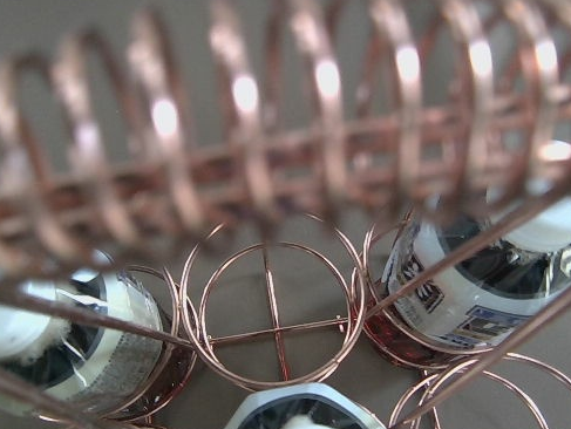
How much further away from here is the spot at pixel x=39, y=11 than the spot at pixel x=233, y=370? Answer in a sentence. The spot at pixel x=39, y=11 sits 0.111m further back.
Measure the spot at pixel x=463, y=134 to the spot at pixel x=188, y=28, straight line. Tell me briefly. Somewhere around 0.384m.
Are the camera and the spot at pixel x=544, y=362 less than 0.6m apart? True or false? true
